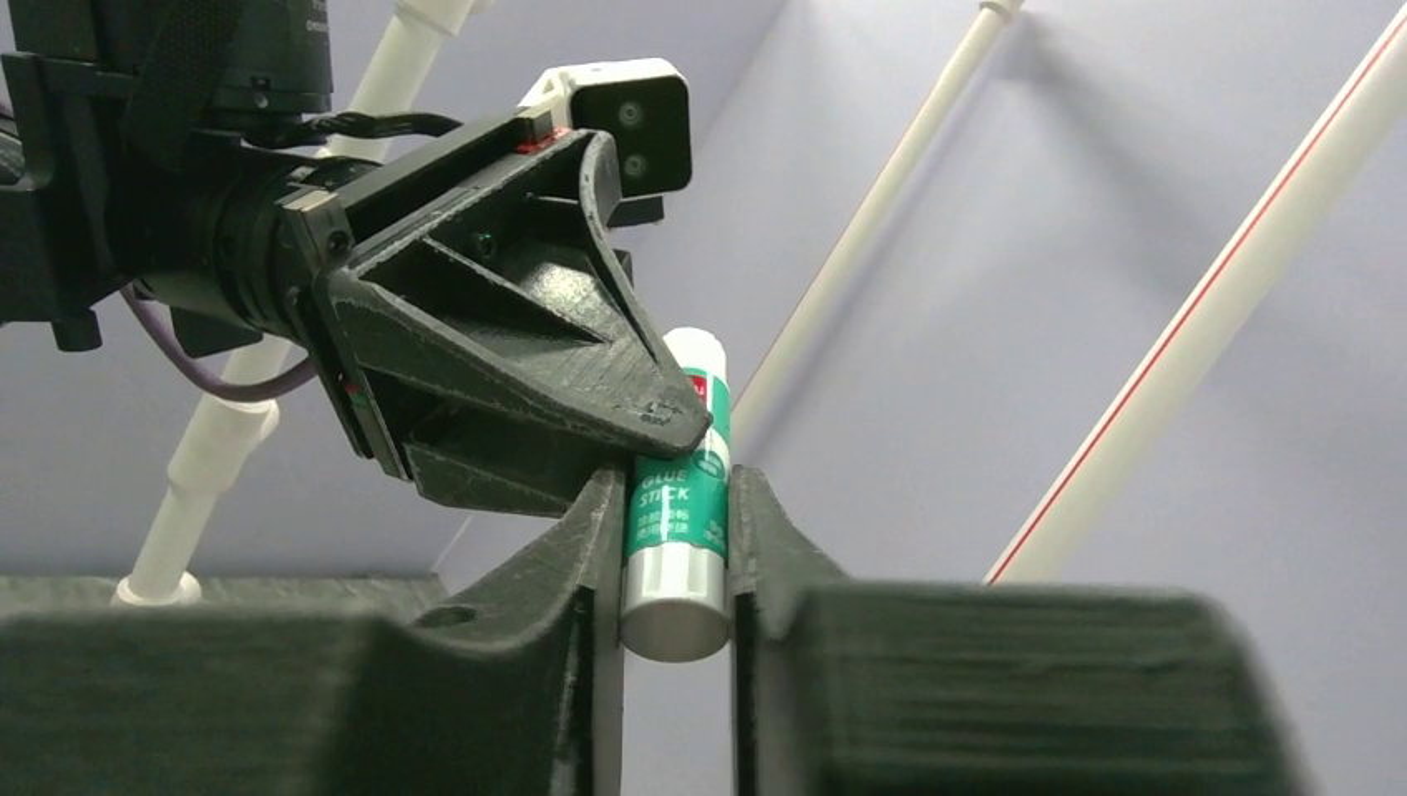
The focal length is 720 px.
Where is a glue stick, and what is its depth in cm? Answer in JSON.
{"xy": [676, 526], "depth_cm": 12.2}
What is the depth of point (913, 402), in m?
0.658
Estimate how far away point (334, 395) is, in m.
0.171
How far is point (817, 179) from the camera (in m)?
0.774
